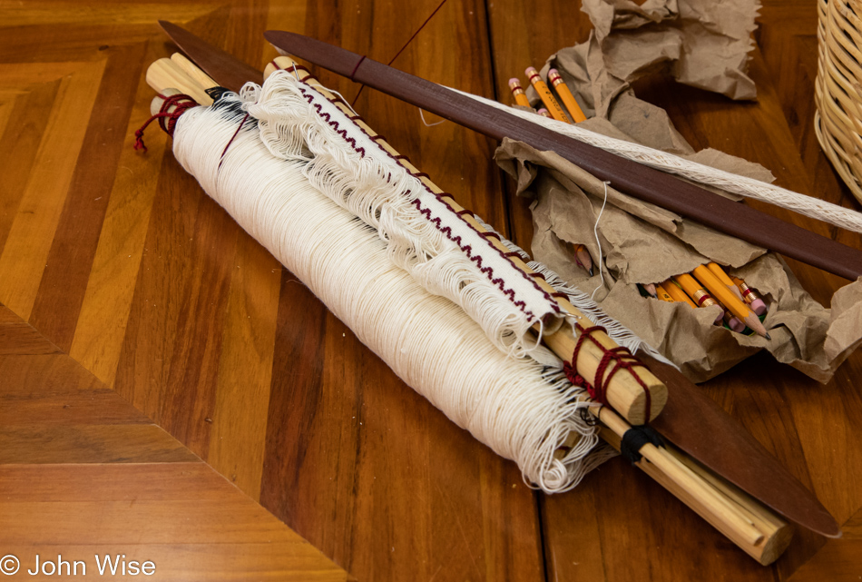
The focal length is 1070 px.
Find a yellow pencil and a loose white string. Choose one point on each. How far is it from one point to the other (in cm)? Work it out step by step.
Yellow pencil: pixel (729, 300), depth ≈ 57.2 cm
Loose white string: pixel (600, 241), depth ≈ 60.3 cm
Difference across the image ≈ 7.2 cm
Depth difference = 60.3 − 57.2 = 3.1 cm
Total distance = √(difference across the image² + depth difference²) = √(7.2² + 3.1²) = 7.8 cm
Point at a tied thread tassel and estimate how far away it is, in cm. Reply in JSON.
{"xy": [165, 116], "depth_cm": 66.6}
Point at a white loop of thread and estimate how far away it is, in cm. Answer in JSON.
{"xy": [391, 302], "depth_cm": 55.3}
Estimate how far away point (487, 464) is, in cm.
55.2
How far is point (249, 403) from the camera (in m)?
0.580
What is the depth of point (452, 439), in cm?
56.2
